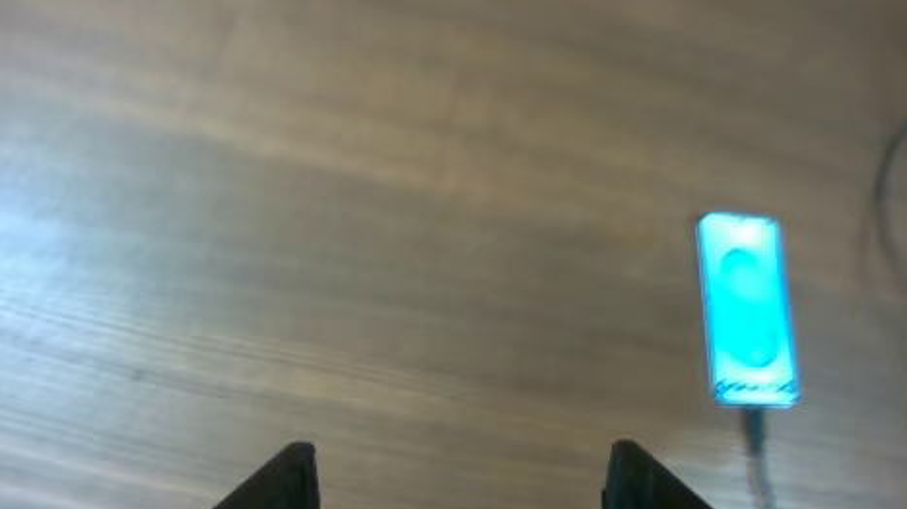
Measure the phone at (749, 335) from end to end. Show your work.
Actual span ≈ 14.8 cm
Endpoints: (736, 214), (757, 407)
Apparent span = √((757 − 736)² + (407 − 214)²) = 194 px
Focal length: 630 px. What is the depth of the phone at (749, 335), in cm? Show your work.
Distance from the camera = focal length × actual span / apparent span = 630 × 14.8 / 194 = 48.1 cm
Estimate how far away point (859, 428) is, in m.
0.48
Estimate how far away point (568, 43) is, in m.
0.51
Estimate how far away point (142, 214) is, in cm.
38.5
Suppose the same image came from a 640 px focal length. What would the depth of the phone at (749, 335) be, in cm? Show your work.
Distance from the camera = focal length × actual span / apparent span = 640 × 14.8 / 194 = 48.8 cm
